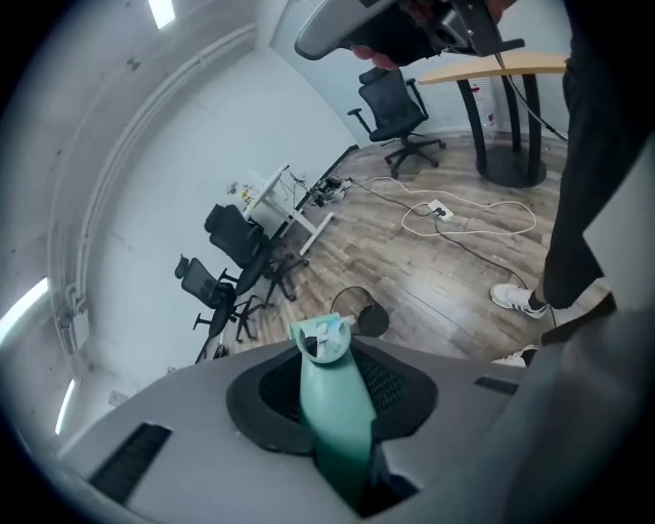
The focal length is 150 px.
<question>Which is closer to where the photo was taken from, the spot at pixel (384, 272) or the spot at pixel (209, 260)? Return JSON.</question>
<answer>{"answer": "spot at pixel (384, 272)"}</answer>
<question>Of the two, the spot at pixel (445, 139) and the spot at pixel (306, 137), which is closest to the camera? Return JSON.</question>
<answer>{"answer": "spot at pixel (445, 139)"}</answer>
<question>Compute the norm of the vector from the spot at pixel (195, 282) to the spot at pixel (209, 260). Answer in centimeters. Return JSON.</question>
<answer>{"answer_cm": 81.7}</answer>
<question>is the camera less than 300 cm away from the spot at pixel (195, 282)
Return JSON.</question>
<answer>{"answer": true}</answer>
